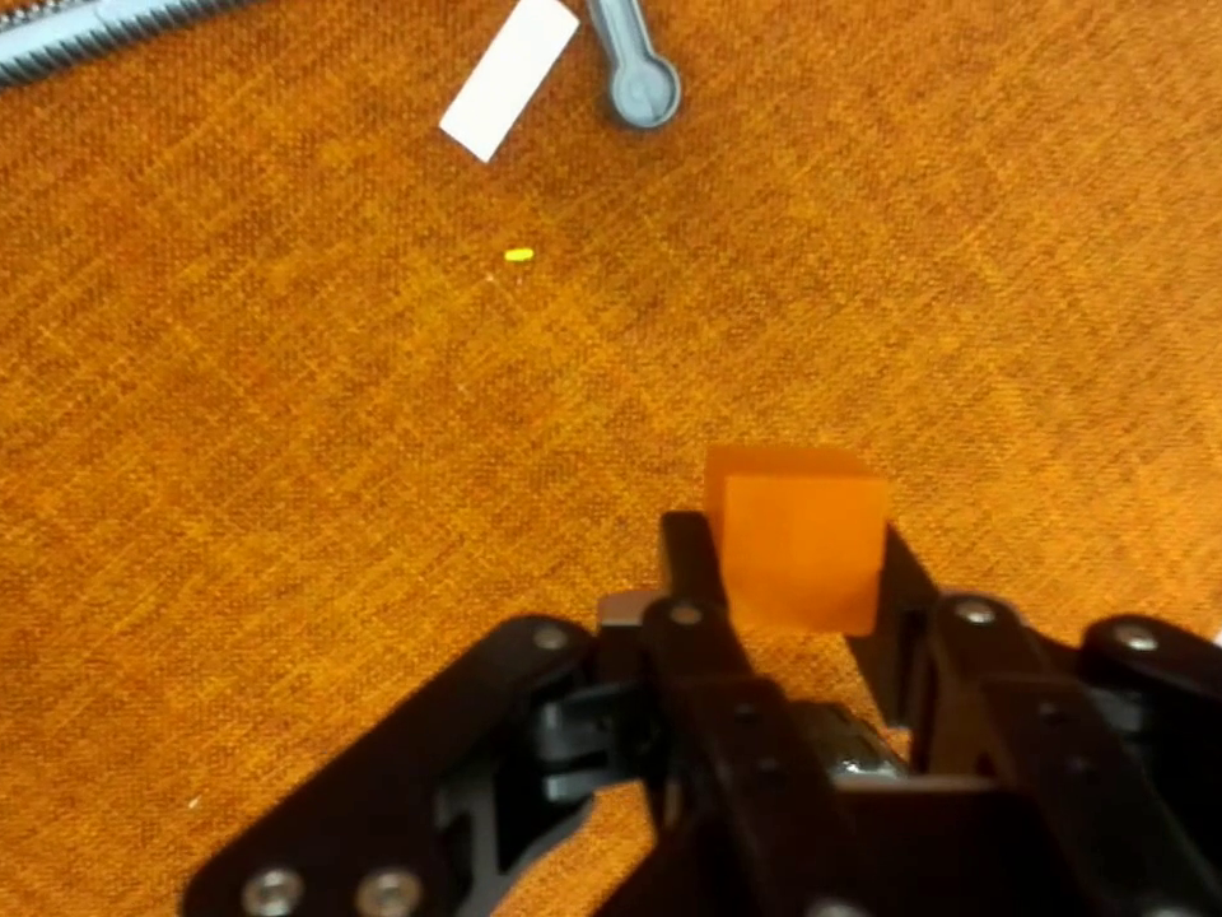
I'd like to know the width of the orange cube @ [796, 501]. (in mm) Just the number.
27
